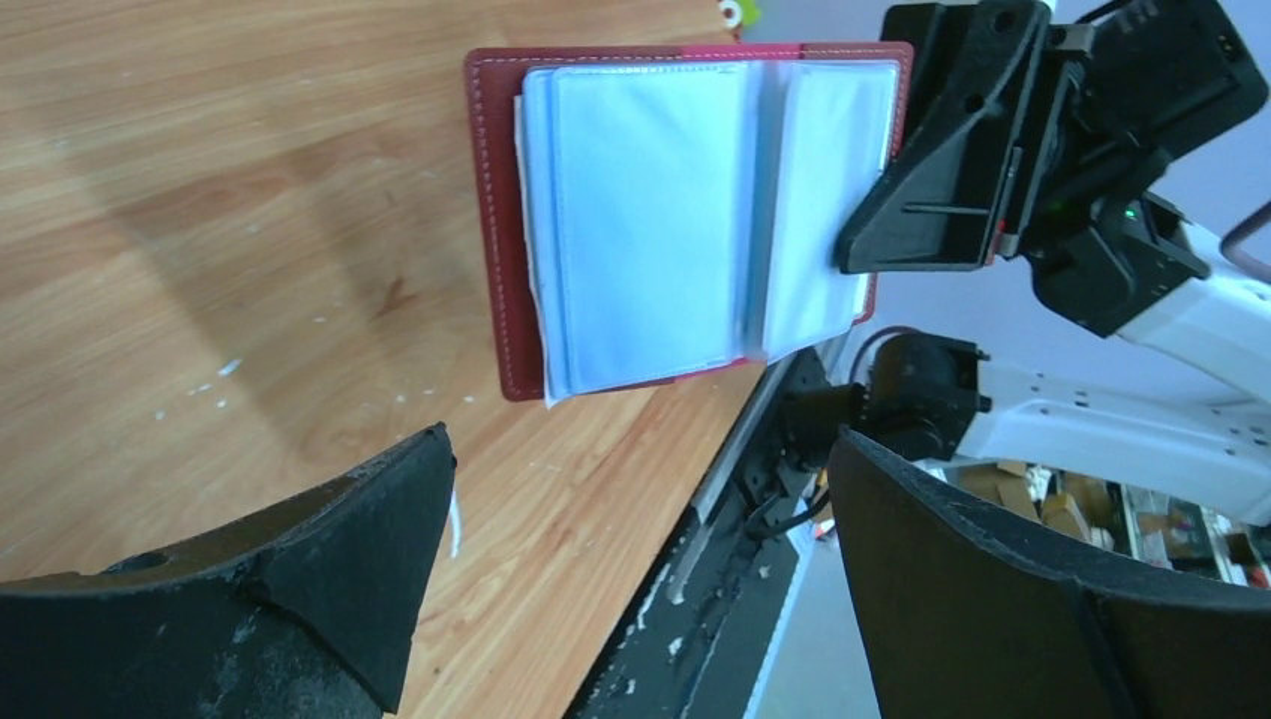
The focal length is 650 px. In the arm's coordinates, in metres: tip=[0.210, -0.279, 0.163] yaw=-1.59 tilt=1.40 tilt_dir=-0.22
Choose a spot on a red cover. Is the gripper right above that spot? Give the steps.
Red cover: at (496, 66)
Where the gripper would land: (334, 518)
Gap right in the image ≈ -0.046 m (measured parallel to the ground, though from here the point appears right of the landing spot)
Gap up in the image ≈ 0.087 m
Image right, in the arm's axes = (cos(yaw), sin(yaw)) = (cos(-1.59), sin(-1.59)) = (-0.019, -1.000)
Image up, in the arm's axes = (-sin(yaw), cos(yaw)) = (1.000, -0.019)
Move = gap right × image right + gap up × image up = -0.046 × (-0.019, -1.000) + 0.087 × (1.000, -0.019) = (0.088, 0.044) m
New position = tip + move = (0.210, -0.279) + (0.088, 0.044) = (0.298, -0.235) m
Distance to move = √(0.088² + 0.044²) = 0.098 m
Lined up (within 0.02 m)? 0.098 ≥ 0.02, so no
